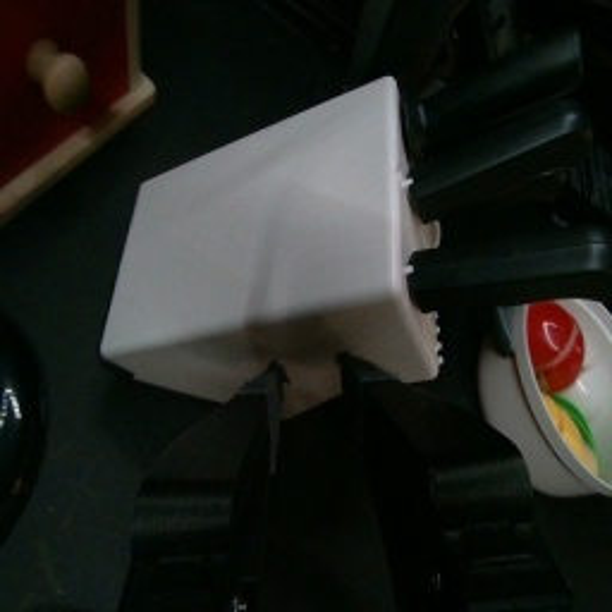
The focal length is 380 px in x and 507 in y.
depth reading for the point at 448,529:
7.1 centimetres
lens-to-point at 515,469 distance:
7.3 centimetres
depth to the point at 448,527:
7.1 centimetres
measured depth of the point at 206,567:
6.8 centimetres
